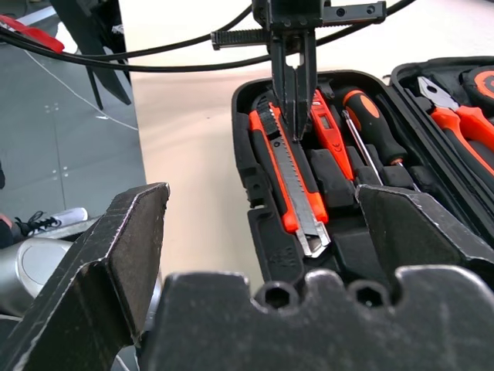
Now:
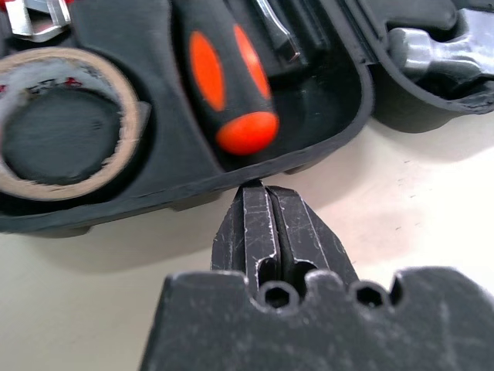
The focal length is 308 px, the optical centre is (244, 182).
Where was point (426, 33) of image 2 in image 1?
out of view
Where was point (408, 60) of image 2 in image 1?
out of view
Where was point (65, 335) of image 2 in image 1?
out of view
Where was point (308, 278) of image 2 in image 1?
on the gripper
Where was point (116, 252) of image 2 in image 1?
out of view
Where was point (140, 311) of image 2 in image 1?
out of view
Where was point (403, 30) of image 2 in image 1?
out of view
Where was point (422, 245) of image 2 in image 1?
out of view
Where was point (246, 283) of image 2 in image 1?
on the gripper
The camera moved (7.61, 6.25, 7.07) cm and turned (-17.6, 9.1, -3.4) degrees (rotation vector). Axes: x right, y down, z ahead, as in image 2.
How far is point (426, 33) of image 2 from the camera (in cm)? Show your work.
Same point in image 1: out of view, so can't triangulate
Depth by eye ≈ 13.8 cm
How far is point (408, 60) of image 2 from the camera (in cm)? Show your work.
Same point in image 1: out of view, so can't triangulate
Depth by eye ≈ 13.2 cm
